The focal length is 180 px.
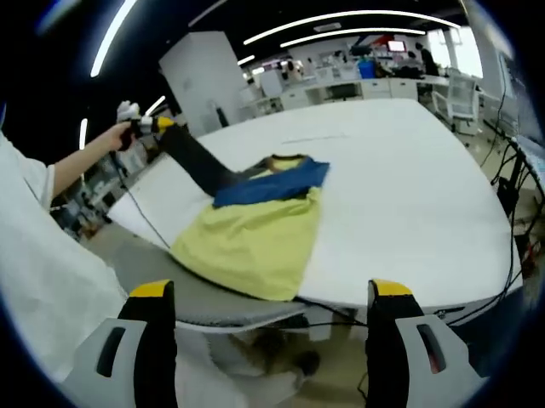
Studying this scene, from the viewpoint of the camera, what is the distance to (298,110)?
1.111 m

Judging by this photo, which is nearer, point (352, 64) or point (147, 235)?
point (147, 235)

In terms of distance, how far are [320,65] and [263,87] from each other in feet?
13.718

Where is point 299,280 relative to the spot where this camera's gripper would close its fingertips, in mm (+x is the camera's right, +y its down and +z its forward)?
(36, 68, 143)

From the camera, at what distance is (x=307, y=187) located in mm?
401

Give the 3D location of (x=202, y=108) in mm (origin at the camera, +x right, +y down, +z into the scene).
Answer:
(-1235, -1755, 2812)

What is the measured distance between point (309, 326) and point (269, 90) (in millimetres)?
2809

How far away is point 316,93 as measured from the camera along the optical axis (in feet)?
8.309

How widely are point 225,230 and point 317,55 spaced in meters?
6.956

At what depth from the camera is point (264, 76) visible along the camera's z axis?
218.9 centimetres

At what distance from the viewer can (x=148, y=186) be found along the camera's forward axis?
111.8 cm

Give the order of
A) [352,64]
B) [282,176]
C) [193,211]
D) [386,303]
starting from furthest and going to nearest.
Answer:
[352,64]
[193,211]
[282,176]
[386,303]

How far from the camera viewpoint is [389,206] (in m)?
0.307

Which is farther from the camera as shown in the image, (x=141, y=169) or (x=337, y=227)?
(x=141, y=169)

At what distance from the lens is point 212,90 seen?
105.15 inches

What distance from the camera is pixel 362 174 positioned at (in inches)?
16.06

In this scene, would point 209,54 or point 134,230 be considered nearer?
point 134,230

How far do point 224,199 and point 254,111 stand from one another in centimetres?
301.5

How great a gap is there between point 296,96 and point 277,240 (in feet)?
8.147

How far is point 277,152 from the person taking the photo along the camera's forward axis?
0.679m

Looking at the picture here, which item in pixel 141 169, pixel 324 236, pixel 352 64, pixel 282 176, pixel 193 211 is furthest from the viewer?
pixel 141 169

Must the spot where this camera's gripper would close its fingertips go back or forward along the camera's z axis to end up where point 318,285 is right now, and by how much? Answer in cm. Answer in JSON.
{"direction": "forward", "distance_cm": 12.7}

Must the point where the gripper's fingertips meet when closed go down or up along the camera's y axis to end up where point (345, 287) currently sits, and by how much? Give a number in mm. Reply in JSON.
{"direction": "down", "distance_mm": 70}

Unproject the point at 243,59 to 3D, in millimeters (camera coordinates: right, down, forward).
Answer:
(-883, -4795, 4502)

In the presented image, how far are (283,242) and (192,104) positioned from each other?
347.2 centimetres

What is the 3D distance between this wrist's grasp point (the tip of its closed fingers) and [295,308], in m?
0.140

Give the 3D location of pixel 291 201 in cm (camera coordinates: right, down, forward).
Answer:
(5.0, -0.5, 41.5)
